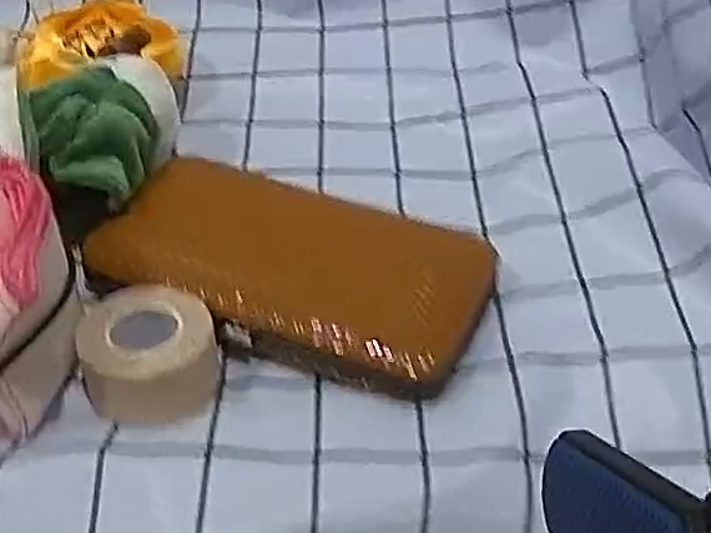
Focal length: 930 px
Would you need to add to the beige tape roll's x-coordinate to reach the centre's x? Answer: Yes.
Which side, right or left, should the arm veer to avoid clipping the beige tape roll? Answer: Right.
